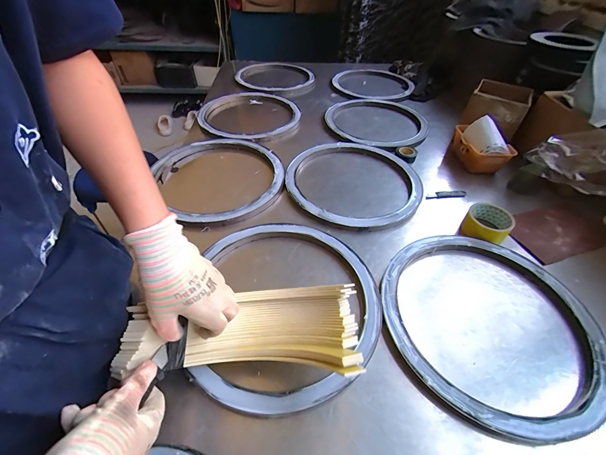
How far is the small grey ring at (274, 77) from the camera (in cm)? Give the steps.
Edges: (234, 77), (314, 77)
Real span ≈ 33.6 cm
Span in the image = 314 − 234 = 80 px
Focal length ≈ 280 px
Distance = focal length × real span ÷ span in the image = 280 × 33.6 ÷ 80 = 117.6 cm
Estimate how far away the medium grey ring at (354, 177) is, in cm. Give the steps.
Edges: (286, 170), (422, 199)
Real span ≈ 35.1 cm
Span in the image = √((422 − 286)² + (199 − 170)²) = 139 px
Distance = focal length × real span ÷ span in the image = 280 × 35.1 ÷ 139 = 70.7 cm
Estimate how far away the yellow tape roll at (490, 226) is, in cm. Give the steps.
Edges: (465, 216), (513, 228)
Real span ≈ 10.5 cm
Span in the image = √((513 − 465)² + (228 − 216)²) = 49 px
Distance = focal length × real span ÷ span in the image = 280 × 10.5 ÷ 49 = 60.0 cm
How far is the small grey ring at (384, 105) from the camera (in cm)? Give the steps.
Edges: (325, 111), (427, 134)
Real span ≈ 34.5 cm
Span in the image = √((427 − 325)² + (134 − 111)²) = 105 px
Distance = focal length × real span ÷ span in the image = 280 × 34.5 ÷ 105 = 92.0 cm
